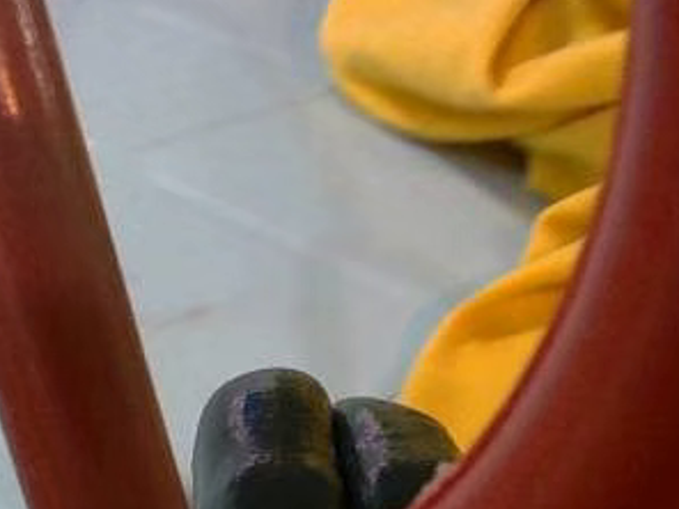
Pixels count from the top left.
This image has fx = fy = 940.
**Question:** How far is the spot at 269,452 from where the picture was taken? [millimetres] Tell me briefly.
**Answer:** Roughly 79 millimetres.

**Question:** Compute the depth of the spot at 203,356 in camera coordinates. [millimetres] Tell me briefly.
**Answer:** Looks like 186 millimetres.

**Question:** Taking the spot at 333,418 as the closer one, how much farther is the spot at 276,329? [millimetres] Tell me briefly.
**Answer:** My estimate is 108 millimetres.

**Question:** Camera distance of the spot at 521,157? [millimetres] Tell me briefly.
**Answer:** 302 millimetres, roughly.

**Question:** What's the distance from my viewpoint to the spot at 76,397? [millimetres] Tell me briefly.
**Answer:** 54 millimetres, roughly.

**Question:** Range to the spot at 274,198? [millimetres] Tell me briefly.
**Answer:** The depth is 252 millimetres.

